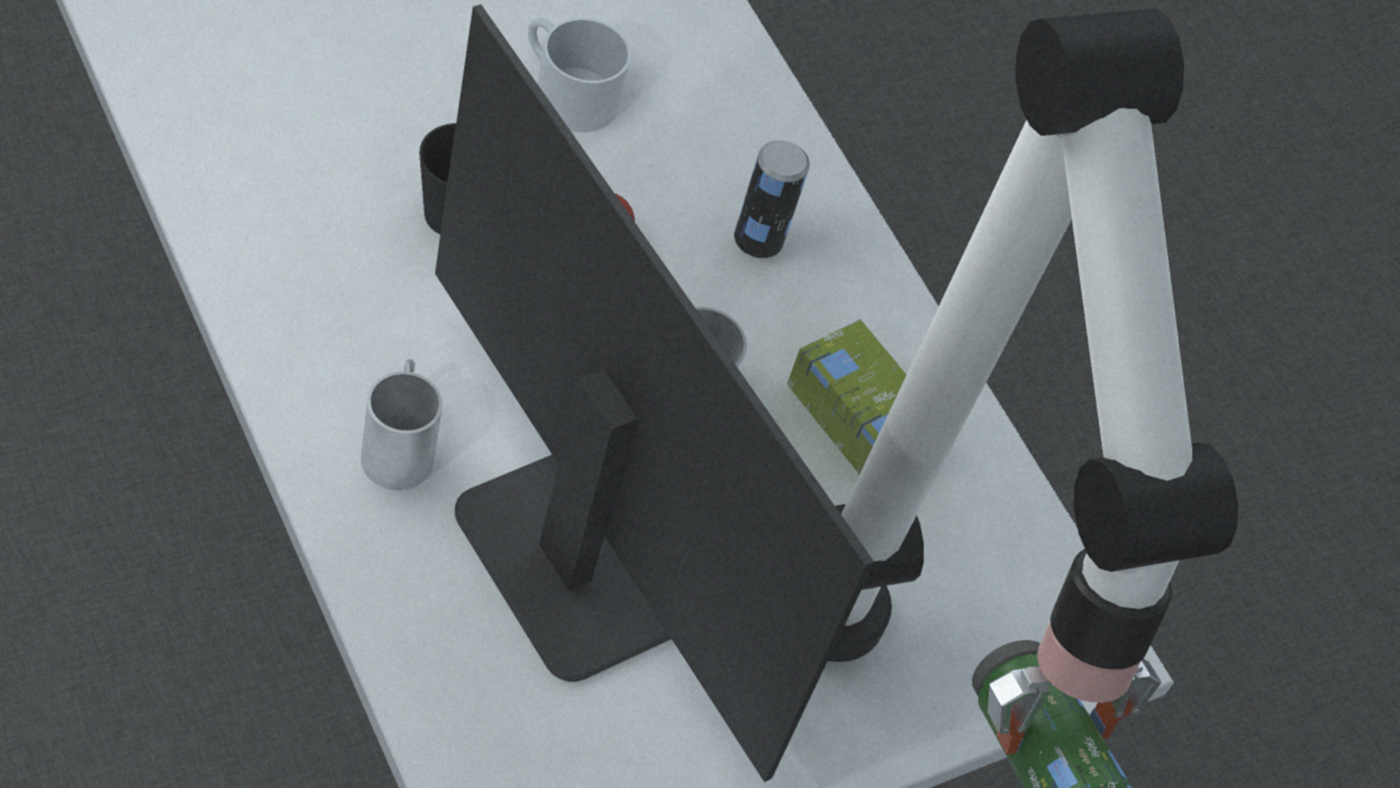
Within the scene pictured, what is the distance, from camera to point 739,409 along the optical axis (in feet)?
5.78

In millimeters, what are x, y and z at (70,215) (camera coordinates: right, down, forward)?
(-892, -253, 3288)

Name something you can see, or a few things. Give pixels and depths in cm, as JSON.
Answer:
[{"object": "can", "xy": [771, 199], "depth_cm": 232.6}]

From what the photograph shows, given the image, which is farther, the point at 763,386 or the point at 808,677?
the point at 763,386

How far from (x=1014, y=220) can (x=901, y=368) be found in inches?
25.44

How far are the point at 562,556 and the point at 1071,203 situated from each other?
724 millimetres

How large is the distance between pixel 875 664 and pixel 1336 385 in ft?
5.29

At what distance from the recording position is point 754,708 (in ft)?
6.34

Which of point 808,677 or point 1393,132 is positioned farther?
point 1393,132

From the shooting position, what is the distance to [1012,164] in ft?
5.32

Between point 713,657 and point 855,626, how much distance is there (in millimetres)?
213

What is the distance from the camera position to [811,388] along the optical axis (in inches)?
89.94

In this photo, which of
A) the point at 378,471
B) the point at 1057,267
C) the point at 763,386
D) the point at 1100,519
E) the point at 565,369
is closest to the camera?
the point at 1100,519

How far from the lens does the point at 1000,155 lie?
144.75 inches

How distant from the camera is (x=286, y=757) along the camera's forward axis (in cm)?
288.0

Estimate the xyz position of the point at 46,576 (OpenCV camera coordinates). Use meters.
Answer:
(-0.834, 0.233, 2.962)

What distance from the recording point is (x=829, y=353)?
227.5 cm

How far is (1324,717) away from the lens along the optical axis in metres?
3.19
